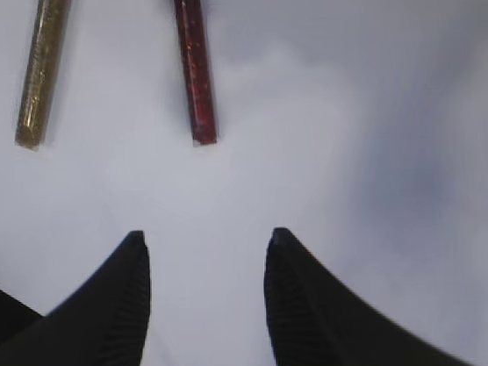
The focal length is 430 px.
Query: When pixel columns are numbered from the right, which object has the smaller column index, the red pen at 192,54 or the gold pen at 46,54?
Result: the red pen
Query: Is the claim 'the gold pen at 46,54 is not on the left side of the photo' correct?
Result: no
